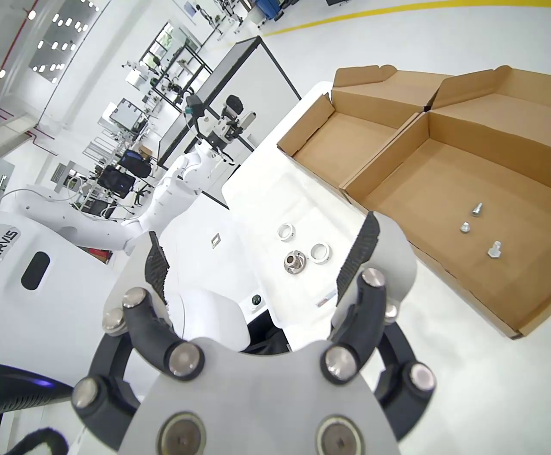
### What's the 3D distance the surface at (293, 138) to the surface at (448, 47)?
1.59m

### Does the surface at (64, 135) appear closer to the camera than the surface at (293, 138) in this picture?
no

### please estimate depth for the surface at (255, 20)
3.93m

### Given the surface at (324, 306) and the surface at (249, 285), return the one farther from the camera.
the surface at (249, 285)

### Distance of the surface at (298, 251) from the lens?
0.48m

### Tell me the distance between the camera and the surface at (448, 47).
1.22m

### What distance separates the surface at (298, 251) from the surface at (249, 285)?
1.13m

